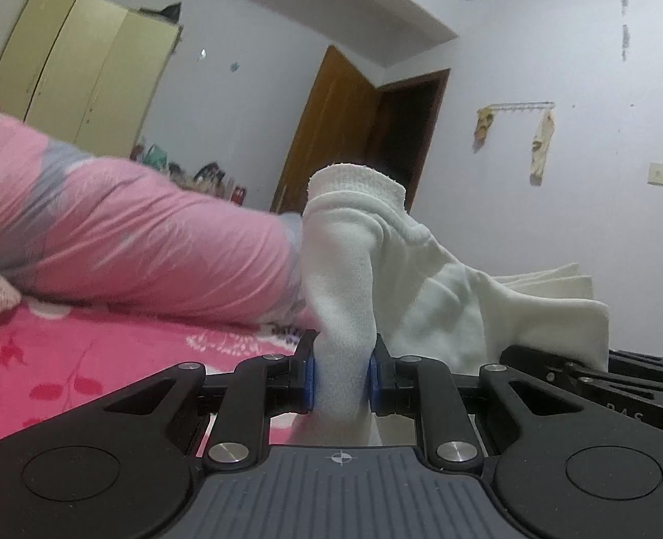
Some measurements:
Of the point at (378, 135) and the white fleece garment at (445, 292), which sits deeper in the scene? the point at (378, 135)
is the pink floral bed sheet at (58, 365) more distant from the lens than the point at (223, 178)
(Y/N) N
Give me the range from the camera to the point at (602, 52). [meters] 1.3 m
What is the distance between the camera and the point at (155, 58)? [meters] 1.8 m
